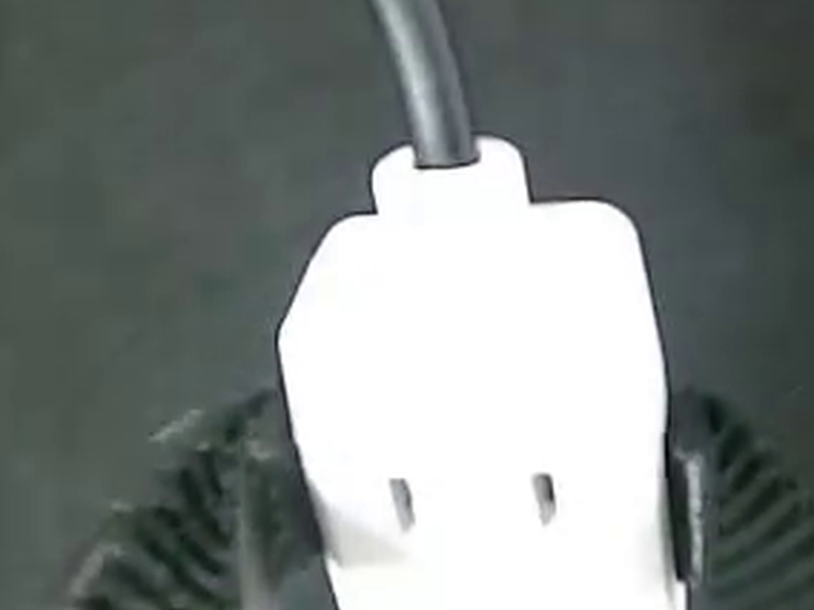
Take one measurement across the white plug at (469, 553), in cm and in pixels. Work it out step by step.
Actual size: about 3.2 cm
Endpoints: (331, 577), (667, 521)
Size in the image = sqrt((667 - 331)^2 + (577 - 521)^2) = 341 px
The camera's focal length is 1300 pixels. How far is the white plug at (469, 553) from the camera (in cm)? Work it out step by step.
Distance = focal length * actual size / size in the image = 1300 * 3.2 / 341 = 12.2 cm
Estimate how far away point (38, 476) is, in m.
0.189
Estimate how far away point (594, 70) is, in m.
0.175
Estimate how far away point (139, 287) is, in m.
0.181
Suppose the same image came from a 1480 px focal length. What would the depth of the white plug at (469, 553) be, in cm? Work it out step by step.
Distance = focal length * actual size / size in the image = 1480 * 3.2 / 341 = 13.9 cm
